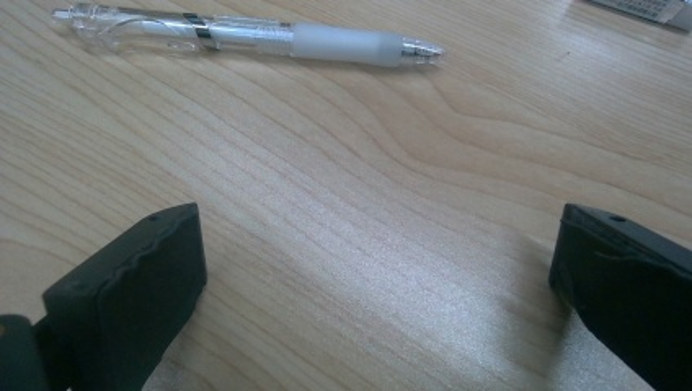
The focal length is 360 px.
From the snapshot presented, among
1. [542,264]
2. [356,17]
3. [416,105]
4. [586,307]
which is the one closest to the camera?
[586,307]

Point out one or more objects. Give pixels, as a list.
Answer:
- clear pen (245, 38)

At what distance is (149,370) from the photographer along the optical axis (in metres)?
0.066

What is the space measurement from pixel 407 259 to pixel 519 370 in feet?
0.125

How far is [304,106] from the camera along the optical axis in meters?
0.124

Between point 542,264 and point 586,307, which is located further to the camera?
point 542,264

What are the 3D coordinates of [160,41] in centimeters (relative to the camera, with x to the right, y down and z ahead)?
(-7.0, -5.8, 13.3)

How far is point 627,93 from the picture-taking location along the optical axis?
12.6 centimetres

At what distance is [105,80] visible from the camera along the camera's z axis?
0.130 m

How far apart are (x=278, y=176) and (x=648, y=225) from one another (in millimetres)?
112

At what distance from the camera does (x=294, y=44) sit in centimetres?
12.7

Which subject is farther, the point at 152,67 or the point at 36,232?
the point at 152,67

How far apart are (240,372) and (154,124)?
0.085 m

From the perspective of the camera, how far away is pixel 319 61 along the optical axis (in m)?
0.133

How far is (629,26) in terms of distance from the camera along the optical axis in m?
0.141

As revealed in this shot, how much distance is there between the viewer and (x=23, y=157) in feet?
0.376

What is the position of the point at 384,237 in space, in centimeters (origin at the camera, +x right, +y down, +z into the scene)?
(1.1, 1.2, 10.2)

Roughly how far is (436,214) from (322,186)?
0.035 meters
